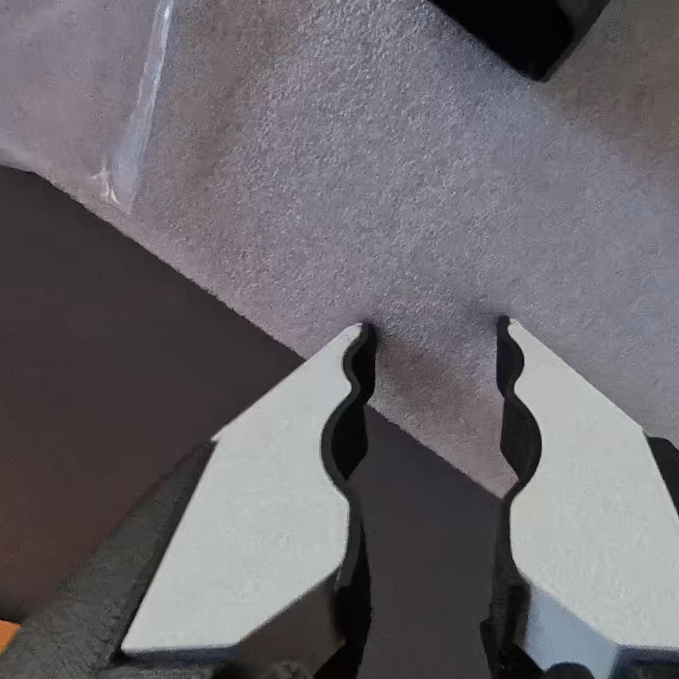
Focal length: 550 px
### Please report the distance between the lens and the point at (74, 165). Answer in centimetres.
Around 15.8 cm.

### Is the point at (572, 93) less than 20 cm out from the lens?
yep

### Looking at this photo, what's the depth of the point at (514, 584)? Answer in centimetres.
Roughly 6.6 cm from the viewpoint.

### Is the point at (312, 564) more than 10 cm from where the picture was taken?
nope

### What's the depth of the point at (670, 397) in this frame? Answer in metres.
0.143 m.

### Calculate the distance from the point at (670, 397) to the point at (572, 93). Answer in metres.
approx 0.087 m

